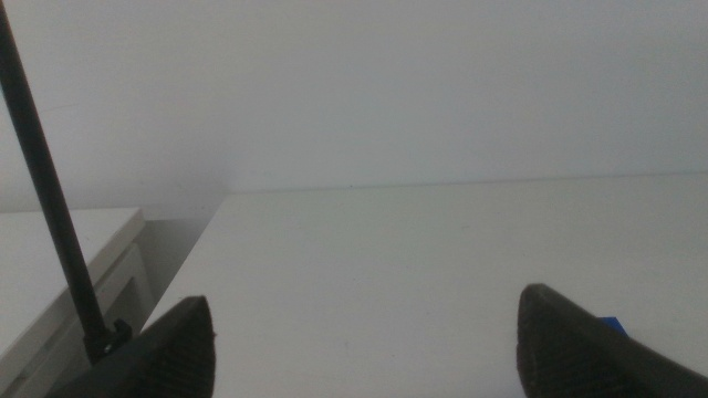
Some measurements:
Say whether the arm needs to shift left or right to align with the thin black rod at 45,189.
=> left
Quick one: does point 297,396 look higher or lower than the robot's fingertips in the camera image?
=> lower
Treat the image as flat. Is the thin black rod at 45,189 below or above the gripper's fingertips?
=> above
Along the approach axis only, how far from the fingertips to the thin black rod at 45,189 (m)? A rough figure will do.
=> 0.30 m
